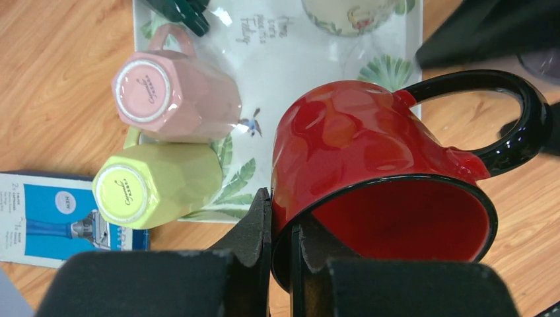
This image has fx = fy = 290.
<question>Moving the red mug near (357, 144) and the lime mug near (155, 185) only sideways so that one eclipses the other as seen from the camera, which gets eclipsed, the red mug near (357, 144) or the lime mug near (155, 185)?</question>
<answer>the lime mug</answer>
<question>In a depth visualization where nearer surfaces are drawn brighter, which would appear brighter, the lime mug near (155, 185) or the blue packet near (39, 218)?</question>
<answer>the lime mug</answer>
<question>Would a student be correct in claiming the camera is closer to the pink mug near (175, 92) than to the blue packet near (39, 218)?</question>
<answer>yes</answer>
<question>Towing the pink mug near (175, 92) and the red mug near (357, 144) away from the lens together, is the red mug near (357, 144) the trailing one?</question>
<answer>yes</answer>
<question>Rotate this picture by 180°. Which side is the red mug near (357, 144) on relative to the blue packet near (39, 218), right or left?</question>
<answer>left</answer>
